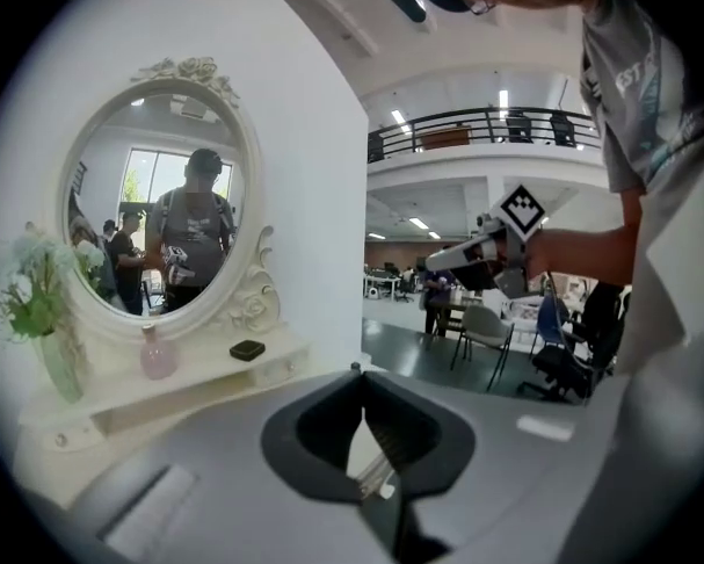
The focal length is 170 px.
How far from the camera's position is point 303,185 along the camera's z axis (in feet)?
1.896

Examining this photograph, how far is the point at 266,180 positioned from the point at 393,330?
2780mm

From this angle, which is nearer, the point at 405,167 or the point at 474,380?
the point at 474,380

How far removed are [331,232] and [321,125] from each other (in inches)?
18.72

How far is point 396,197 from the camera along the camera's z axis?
3.315m

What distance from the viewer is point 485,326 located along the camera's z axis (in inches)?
51.27

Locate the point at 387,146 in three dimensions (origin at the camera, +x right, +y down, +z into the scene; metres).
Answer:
(0.640, -2.483, 2.713)

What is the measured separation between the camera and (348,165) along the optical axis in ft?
2.611

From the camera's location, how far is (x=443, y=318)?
2179 millimetres

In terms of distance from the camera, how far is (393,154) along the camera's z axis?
2704mm

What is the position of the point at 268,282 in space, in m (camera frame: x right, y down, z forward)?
(-0.249, 0.001, 0.495)

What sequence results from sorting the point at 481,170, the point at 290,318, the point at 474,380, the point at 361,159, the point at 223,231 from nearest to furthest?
the point at 223,231
the point at 290,318
the point at 361,159
the point at 474,380
the point at 481,170

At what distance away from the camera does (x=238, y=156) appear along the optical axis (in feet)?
1.247

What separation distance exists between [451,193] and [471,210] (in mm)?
895

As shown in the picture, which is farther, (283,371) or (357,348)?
(357,348)

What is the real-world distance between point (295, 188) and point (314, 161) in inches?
6.52

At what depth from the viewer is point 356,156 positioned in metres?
0.846

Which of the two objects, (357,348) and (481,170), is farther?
(481,170)

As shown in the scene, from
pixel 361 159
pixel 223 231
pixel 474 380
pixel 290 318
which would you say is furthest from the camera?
pixel 474 380

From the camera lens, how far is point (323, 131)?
61.2cm

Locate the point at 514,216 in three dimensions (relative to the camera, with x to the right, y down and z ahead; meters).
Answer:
(0.212, -0.088, 0.171)

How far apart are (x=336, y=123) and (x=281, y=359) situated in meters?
0.995

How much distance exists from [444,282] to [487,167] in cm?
177.6
